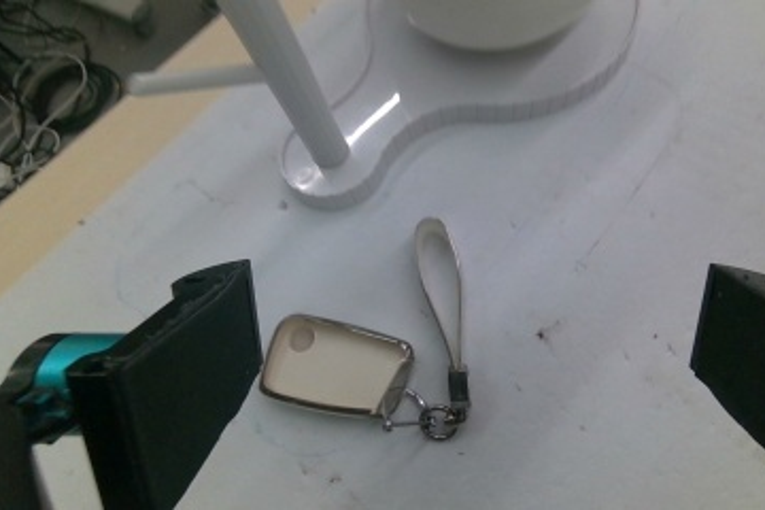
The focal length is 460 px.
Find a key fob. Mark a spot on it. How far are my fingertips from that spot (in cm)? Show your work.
Where the fingertips would meet: pixel (468, 285), depth ≈ 11.4 cm
Key fob: pixel (336, 368), depth ≈ 20.8 cm
Ahead = object depth − fingertip depth = 20.8 − 11.4 = 9.4 cm
Right of the fingertips ≈ -5.1 cm
Down from the fingertips ≈ 4.4 cm
Straight-line distance = √(ahead² + right² + down²) = √(9.4² + (-5.1)² + 4.4²) = 11.6 cm
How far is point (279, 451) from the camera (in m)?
0.210
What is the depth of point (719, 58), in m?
0.267
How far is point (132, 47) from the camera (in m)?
1.241
